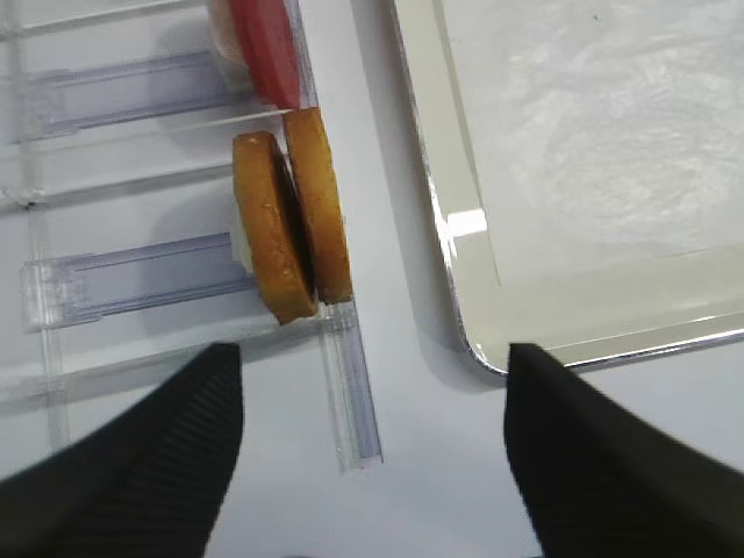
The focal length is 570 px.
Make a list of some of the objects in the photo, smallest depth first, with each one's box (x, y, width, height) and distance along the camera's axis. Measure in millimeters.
1. beige tray: [393, 0, 351, 373]; 336 mm
2. clear acrylic rack: [0, 0, 381, 477]; 343 mm

